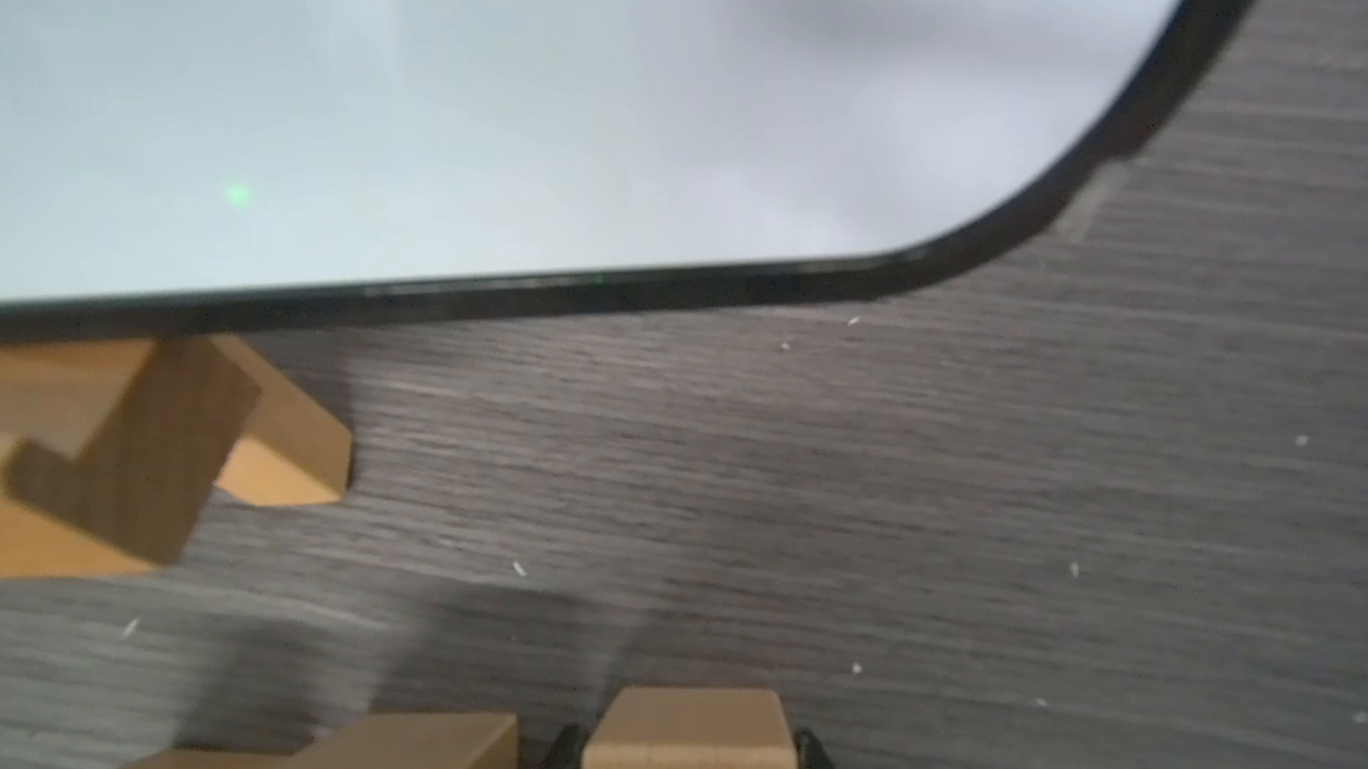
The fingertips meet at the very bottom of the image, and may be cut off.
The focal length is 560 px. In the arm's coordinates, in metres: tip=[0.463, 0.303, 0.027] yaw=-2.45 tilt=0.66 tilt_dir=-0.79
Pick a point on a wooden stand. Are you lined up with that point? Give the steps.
Wooden stand: pixel (85, 438)
Spot straight below the gripper: (720, 753)
Offset right in the picture ≈ -0.064 m
Offset up in the picture ≈ 0.042 m
Picture right, in the arm's axes = (cos(yaw), sin(yaw)) = (cos(-2.45), sin(-2.45)) = (-0.770, -0.638)
Picture up, in the arm's axes = (-sin(yaw), cos(yaw)) = (0.638, -0.770)
Move = offset right × picture right + offset up × picture up = -0.064 × (-0.770, -0.638) + 0.042 × (0.638, -0.770) = (0.076, 0.008) m
Target = tip + move = (0.463, 0.303) + (0.076, 0.008) = (0.539, 0.311) m
Length of the move = √(0.076² + 0.008²) = 0.076 m
Lined up (within 0.02 m)? 0.076 ≥ 0.02, so no
